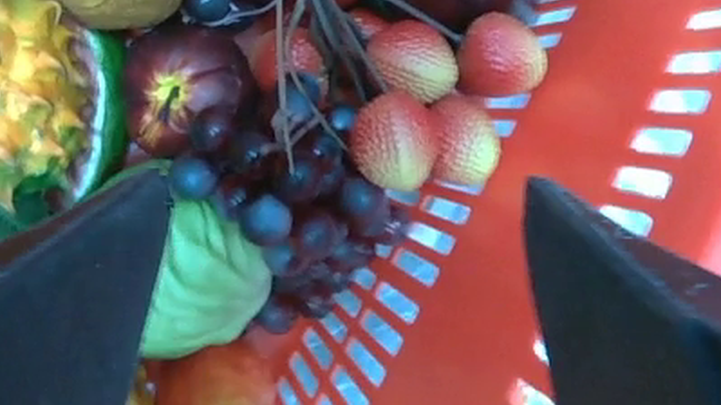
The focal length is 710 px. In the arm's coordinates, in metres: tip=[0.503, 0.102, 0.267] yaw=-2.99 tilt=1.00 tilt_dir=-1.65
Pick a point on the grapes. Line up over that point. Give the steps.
Grapes: at (250, 183)
Spot straight below the gripper: (239, 174)
Error right in the picture ≈ 0.004 m
Error up in the picture ≈ -0.004 m
Picture right, in the arm's axes = (cos(yaw), sin(yaw)) = (cos(-2.99), sin(-2.99)) = (-0.989, -0.151)
Picture up, in the arm's axes = (-sin(yaw), cos(yaw)) = (0.151, -0.989)
Move = error right * picture right + error up * picture up = 0.004 * (-0.989, -0.151) + (-0.004) * (0.151, -0.989) = (-0.005, 0.003) m
Target = tip + move = (0.503, 0.102) + (-0.005, 0.003) = (0.498, 0.105) m
Distance to move = sqrt((-0.005)^2 + 0.003^2) = 0.006 m
Lined up before the move (within 0.02 m)? 0.006 < 0.02, so yes
